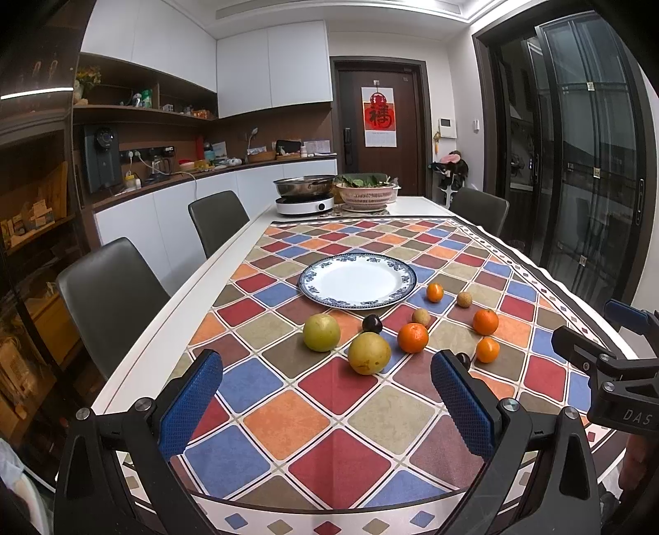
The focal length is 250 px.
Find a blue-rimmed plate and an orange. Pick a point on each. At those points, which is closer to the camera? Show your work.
Blue-rimmed plate: pixel (351, 281), depth: about 47.4 cm
Orange: pixel (412, 337), depth: about 28.6 cm
Comparison: 28.6 < 47.4
Closer: orange
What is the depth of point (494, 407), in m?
0.06
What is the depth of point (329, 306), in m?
0.39
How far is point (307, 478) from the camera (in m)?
0.17
